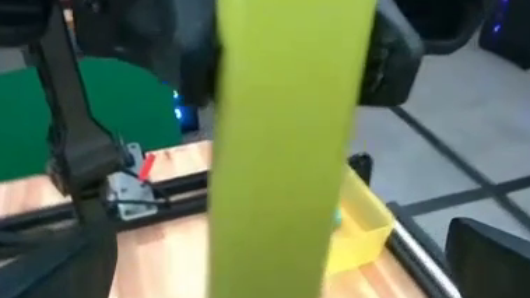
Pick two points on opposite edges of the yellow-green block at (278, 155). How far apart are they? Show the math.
Actual size ~ 2.3 cm
Edge pixels: (214, 152), (344, 160)
Size in pixels = sqrt((344 - 214)**2 + (160 - 152)**2) = 130 px
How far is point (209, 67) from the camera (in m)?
0.069
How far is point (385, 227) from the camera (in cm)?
55.4
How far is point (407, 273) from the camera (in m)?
0.574
